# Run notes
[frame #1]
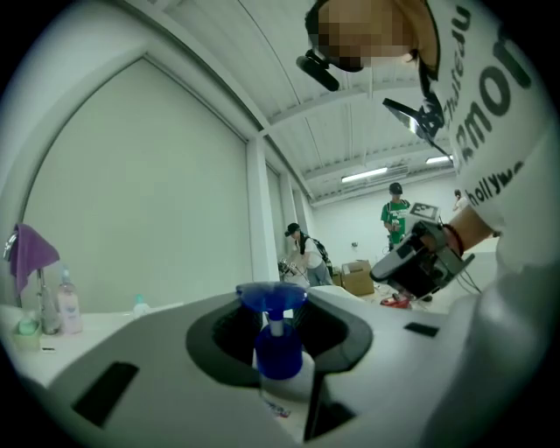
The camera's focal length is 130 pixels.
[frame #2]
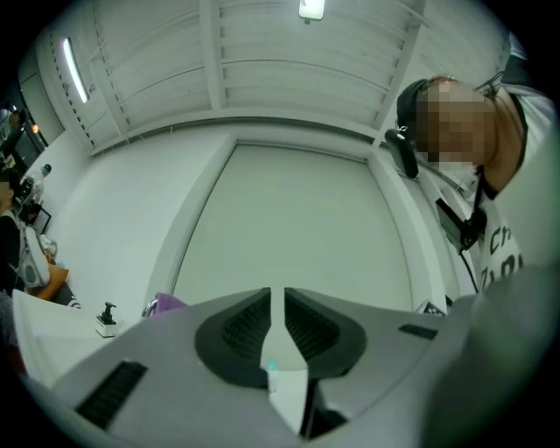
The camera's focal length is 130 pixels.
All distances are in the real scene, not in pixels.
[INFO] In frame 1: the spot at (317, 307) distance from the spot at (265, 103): 2.08 m
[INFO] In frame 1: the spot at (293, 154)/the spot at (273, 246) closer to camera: The spot at (273, 246)
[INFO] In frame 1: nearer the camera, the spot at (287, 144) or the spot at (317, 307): The spot at (317, 307)
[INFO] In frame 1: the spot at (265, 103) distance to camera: 1.34 m
